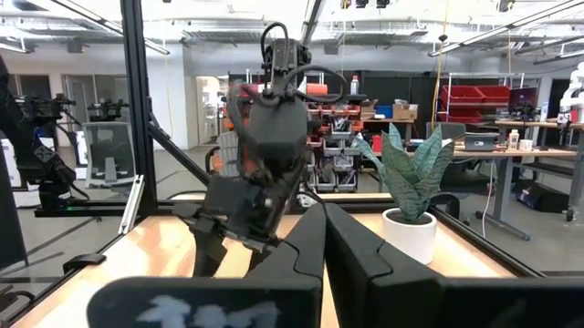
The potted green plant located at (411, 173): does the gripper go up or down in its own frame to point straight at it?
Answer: down
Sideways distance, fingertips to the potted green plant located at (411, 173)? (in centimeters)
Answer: 18.1 to the right
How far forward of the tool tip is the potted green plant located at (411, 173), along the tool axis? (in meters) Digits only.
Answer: 0.348
